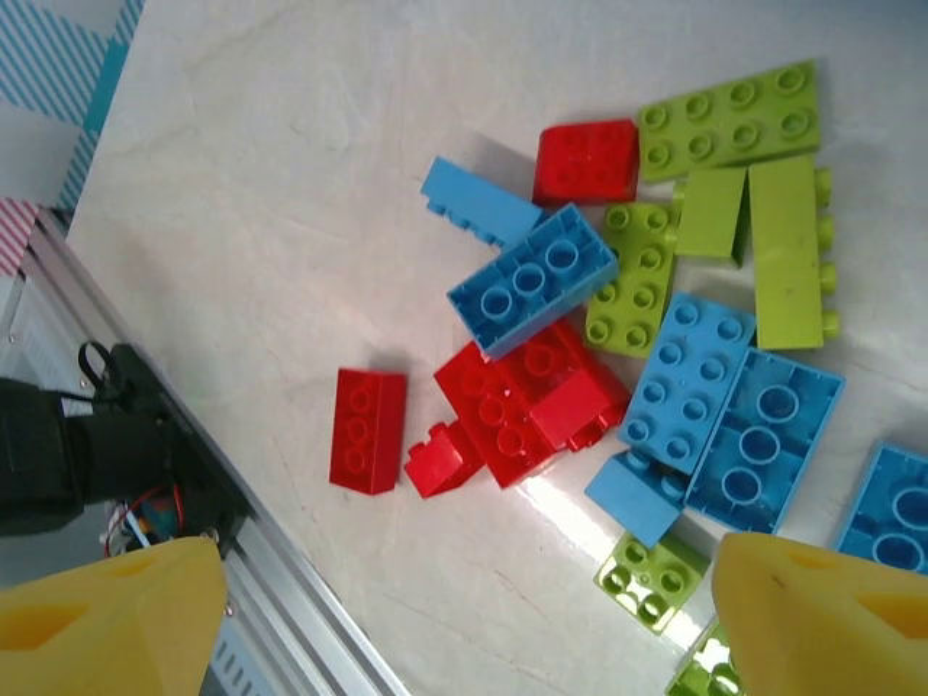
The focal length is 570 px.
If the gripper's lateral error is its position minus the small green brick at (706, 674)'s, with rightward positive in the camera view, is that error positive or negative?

negative

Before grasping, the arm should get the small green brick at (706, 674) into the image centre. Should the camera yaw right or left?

right

